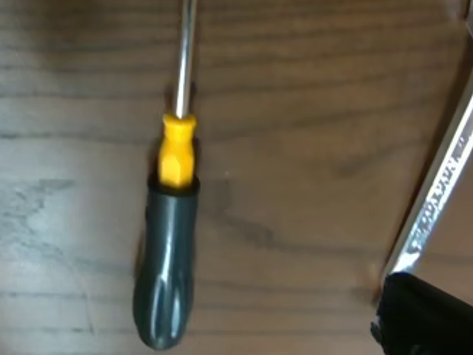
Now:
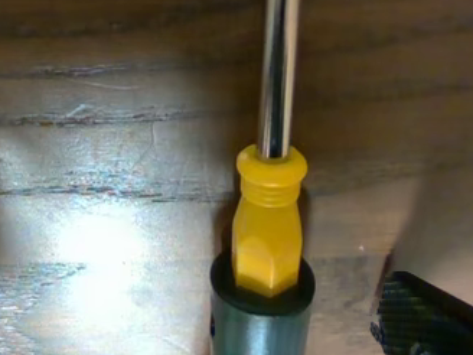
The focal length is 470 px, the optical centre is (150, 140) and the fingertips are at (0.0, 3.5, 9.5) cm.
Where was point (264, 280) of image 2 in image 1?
[174, 179]
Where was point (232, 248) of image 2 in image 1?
[158, 164]
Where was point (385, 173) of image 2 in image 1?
[237, 132]
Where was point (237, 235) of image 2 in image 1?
[161, 156]
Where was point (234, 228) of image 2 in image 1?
[159, 154]
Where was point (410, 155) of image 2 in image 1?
[249, 123]
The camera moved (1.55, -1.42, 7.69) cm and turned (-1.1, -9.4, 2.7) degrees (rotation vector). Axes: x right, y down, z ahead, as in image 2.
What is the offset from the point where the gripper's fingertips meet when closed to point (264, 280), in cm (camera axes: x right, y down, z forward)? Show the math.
Match in image 1: (174, 179)
Lens distortion: small
Without the rotation = (174, 179) rotated by (1.1, 9.4, -2.7) degrees = (254, 168)
Disparity in y = 168 - 280 = -112 px
Pixels from centre = 168 - 140 = 28 px
Depth = (focal length * move down - pixels from centre * move ahead) / disparity = (470 * (-1.42) - 28 * 7.69) / (-112) = (-667.4 - 215.32) / (-112) = -882.72 / (-112) = 7.9 cm
Right of the camera = (x - centre x) * depth / focal length = (264 - 150) * 7.9 / 470 = 1.9 cm
Down from the camera = (y - centre y) * depth / focal length = (280 - 140) * 7.9 / 470 = 2.4 cm
Offset = (right, down, depth) - fingertips = (1.9, 2.4, 7.9) - (0.0, 3.5, 9.5) = (1.9, -1.1, -1.6) cm
Would closing now pinch that exact spot? maybe
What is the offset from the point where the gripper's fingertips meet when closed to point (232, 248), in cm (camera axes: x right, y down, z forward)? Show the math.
Match in image 1: (158, 164)
Lens distortion: small
Without the rotation = (158, 164) rotated by (1.1, 9.4, -2.7) degrees = (237, 153)
Disparity in y = 153 - 248 = -95 px
Pixels from centre = 153 - 140 = 13 px
Depth = (focal length * move down - pixels from centre * move ahead) / disparity = (470 * (-1.42) - 13 * 7.69) / (-95) = (-667.4 - 99.97) / (-95) = -767.37 / (-95) = 8.1 cm
Right of the camera = (x - centre x) * depth / focal length = (232 - 150) * 8.1 / 470 = 1.4 cm
Down from the camera = (y - centre y) * depth / focal length = (248 - 140) * 8.1 / 470 = 1.9 cm
Offset = (right, down, depth) - fingertips = (1.4, 1.9, 8.1) - (0.0, 3.5, 9.5) = (1.4, -1.6, -1.4) cm
Would closing now pinch that exact spot? no
